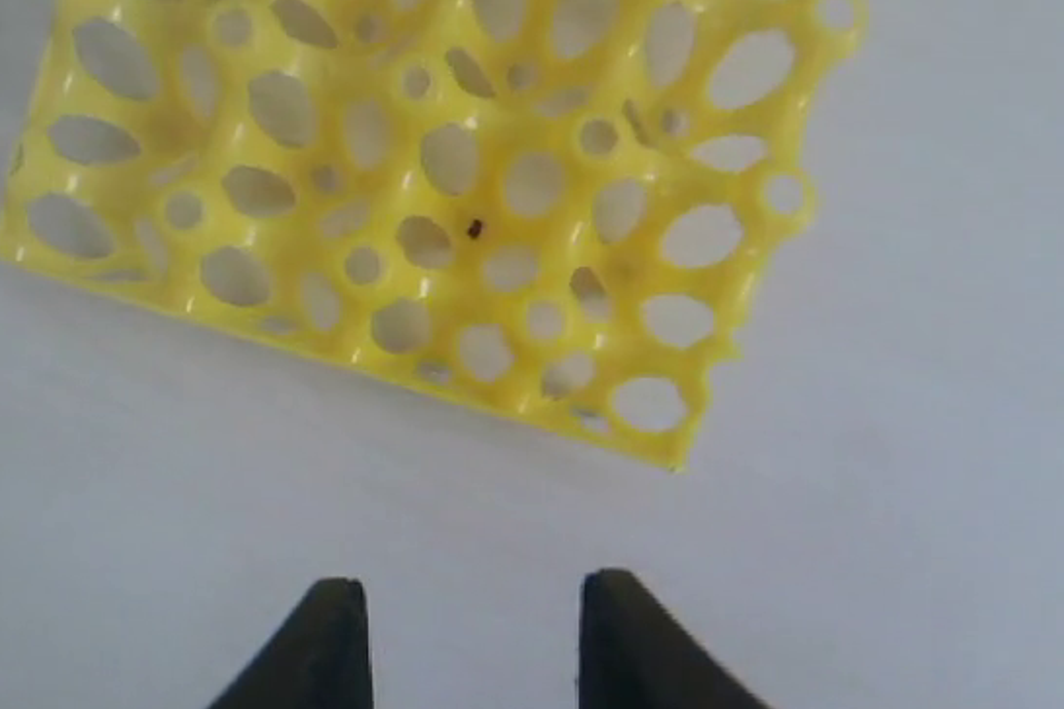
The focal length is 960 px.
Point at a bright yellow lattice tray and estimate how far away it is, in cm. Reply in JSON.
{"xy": [495, 182], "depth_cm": 28.5}
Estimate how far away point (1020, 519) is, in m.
0.295
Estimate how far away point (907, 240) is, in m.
0.296
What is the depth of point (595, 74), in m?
0.268
